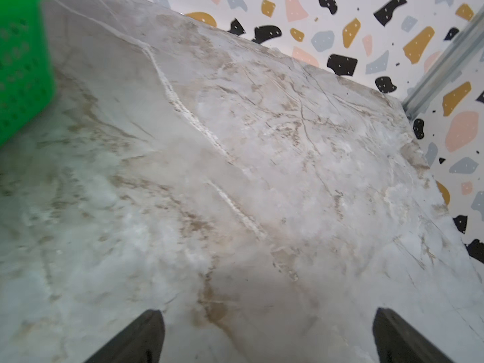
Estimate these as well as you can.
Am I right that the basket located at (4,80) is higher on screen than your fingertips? yes
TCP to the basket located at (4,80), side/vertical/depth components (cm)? 17 cm left; 8 cm up; 9 cm forward
